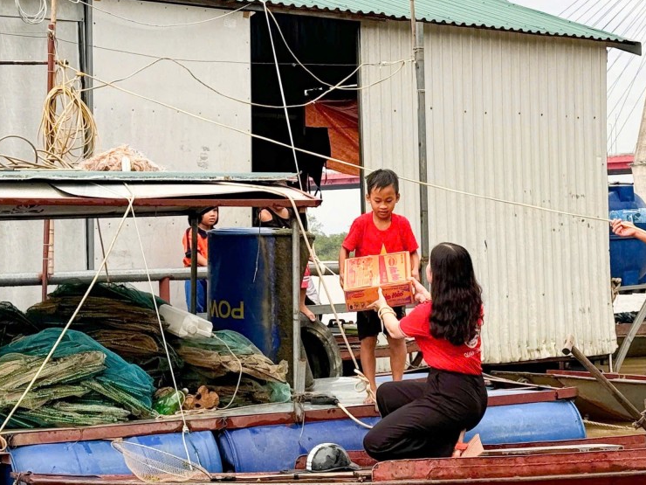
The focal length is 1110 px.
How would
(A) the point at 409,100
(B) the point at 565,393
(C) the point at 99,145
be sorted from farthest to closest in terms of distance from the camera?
1. (A) the point at 409,100
2. (C) the point at 99,145
3. (B) the point at 565,393

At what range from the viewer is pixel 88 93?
383 inches

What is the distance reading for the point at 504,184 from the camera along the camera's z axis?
12.4 m

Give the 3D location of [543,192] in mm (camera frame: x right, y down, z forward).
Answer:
(2558, -578, 12791)

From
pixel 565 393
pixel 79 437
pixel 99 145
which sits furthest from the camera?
pixel 99 145

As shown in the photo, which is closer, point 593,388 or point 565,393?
point 565,393

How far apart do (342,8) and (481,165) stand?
2.52 metres

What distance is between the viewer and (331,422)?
7329mm

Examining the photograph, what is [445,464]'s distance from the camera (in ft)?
20.9

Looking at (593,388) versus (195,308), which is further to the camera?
(593,388)

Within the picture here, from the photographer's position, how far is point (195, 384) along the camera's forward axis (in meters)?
7.51

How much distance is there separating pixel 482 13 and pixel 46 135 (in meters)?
6.28

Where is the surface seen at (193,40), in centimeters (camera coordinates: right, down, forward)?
(-120, -187, 1035)

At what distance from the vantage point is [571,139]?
13.0 meters

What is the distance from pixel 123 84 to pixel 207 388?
3601 mm

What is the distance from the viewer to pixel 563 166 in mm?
12927

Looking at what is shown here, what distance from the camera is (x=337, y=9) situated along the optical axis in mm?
10840

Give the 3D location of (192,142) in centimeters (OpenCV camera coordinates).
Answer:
(-121, -93, 1036)

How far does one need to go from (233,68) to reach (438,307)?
16.4 ft

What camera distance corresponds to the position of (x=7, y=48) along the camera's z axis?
951cm

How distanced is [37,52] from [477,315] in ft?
16.7

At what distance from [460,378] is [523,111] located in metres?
6.67

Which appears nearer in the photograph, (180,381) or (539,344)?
(180,381)
